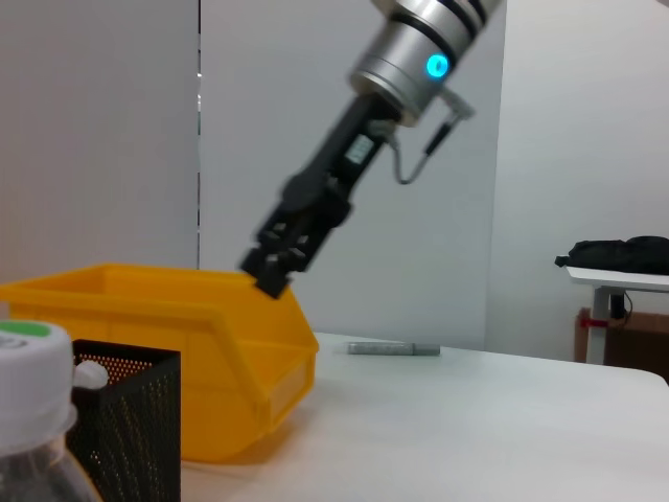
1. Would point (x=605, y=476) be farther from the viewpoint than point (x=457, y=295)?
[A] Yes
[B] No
B
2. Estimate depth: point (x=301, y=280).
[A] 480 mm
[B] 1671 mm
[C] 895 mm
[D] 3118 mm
C
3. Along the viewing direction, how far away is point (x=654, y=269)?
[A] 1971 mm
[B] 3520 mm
A
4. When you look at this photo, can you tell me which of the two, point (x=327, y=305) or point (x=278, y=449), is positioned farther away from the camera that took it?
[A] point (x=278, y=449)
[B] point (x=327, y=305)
B
